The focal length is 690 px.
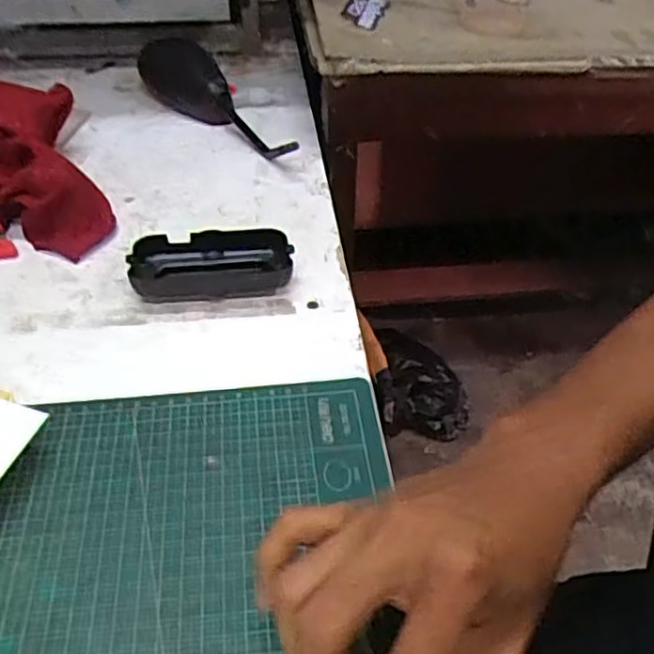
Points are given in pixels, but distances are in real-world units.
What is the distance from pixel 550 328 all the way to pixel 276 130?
3.439ft

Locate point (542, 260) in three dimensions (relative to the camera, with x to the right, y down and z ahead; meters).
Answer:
(0.388, -0.119, 1.250)

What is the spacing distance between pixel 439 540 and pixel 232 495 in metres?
0.152

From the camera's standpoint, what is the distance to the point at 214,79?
0.731 meters

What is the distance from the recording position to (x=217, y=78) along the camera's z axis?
0.739 metres

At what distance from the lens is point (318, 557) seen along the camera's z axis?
0.880 feet

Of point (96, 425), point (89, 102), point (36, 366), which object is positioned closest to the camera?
point (96, 425)

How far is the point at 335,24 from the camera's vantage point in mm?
680

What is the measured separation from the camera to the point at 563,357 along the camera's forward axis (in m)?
1.520

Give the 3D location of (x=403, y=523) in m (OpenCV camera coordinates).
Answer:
(0.029, 0.074, 0.261)

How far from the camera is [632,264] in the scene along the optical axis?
1.343 m

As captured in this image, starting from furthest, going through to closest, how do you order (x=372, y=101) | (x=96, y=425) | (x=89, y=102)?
(x=89, y=102)
(x=372, y=101)
(x=96, y=425)

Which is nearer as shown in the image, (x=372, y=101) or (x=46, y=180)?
(x=46, y=180)

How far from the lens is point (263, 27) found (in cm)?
91.4

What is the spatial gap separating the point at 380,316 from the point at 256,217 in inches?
39.39

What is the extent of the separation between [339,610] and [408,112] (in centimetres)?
50.4

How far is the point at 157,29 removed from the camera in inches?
32.65

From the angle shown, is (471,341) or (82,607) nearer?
(82,607)

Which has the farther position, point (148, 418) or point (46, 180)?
point (46, 180)

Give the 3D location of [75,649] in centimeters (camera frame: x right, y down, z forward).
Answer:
(-11.3, 14.6, 31.3)

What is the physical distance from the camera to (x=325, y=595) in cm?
25.5

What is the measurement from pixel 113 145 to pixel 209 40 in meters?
0.283

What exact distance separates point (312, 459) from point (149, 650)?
12.7 centimetres
